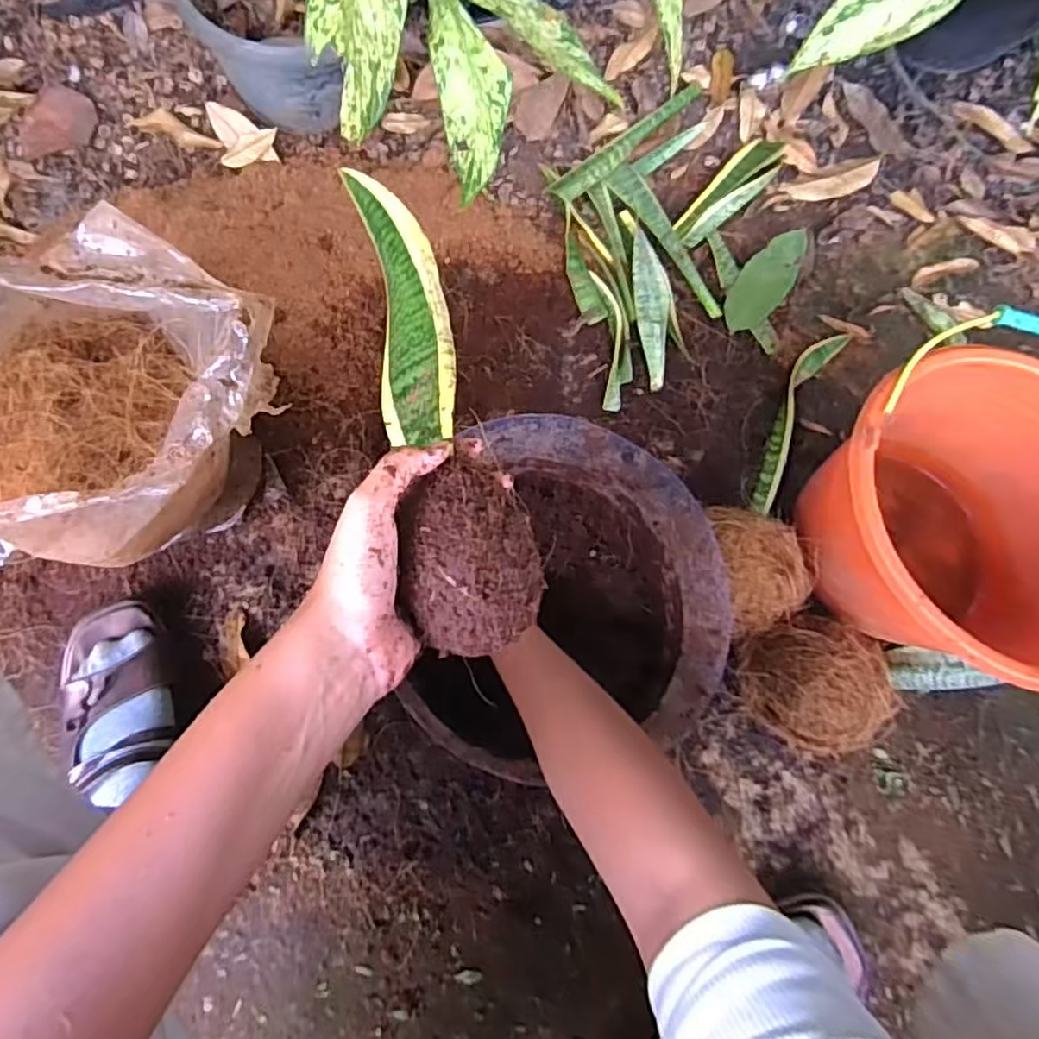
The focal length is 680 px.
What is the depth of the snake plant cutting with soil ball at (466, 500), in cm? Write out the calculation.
Opposite edges: (383, 185), (448, 656)
True span ≈ 28.5 cm
Span in pixels = √((448 - 383)² + (656 - 185)²) = 475 px
Depth = focal length × true span / span in pixels = 680 × 28.5 / 475 = 40.8 cm
